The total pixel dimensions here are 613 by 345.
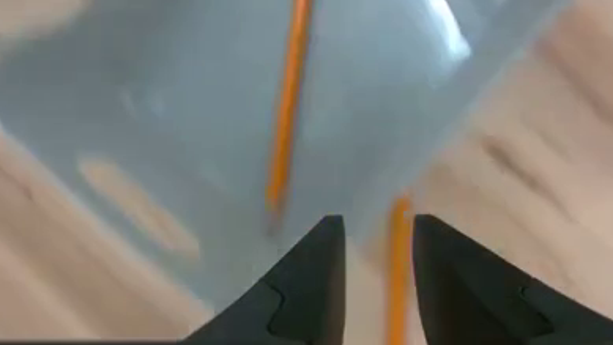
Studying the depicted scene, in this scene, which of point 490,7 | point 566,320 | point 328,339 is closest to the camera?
point 566,320

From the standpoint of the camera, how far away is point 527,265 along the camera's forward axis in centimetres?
24.1

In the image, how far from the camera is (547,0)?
224 mm

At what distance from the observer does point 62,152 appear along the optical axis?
268 millimetres

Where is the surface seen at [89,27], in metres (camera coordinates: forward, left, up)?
(0.256, 0.108, 0.072)

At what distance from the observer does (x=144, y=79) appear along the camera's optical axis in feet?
0.839

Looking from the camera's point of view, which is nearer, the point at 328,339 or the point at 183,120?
the point at 328,339

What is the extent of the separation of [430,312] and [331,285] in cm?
2.7

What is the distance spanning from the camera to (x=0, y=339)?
28.8 centimetres

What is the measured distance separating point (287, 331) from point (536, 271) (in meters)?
0.212

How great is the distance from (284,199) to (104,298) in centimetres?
11.0

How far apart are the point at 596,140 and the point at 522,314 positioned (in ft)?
0.651

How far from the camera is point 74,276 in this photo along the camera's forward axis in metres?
0.277

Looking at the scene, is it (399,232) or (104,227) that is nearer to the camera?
(399,232)

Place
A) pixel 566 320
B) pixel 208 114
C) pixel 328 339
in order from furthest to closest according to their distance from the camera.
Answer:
pixel 208 114 > pixel 328 339 > pixel 566 320

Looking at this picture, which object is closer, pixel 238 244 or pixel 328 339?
pixel 328 339

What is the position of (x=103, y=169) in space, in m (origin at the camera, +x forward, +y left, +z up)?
(0.266, 0.103, 0.002)

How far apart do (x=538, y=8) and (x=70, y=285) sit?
271mm

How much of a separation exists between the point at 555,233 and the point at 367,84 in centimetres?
11.3

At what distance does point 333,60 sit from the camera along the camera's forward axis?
0.790 ft

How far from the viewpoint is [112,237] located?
10.65 inches

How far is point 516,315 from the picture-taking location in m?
0.064

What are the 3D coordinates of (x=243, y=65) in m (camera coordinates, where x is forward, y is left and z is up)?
(0.248, 0.030, 0.052)
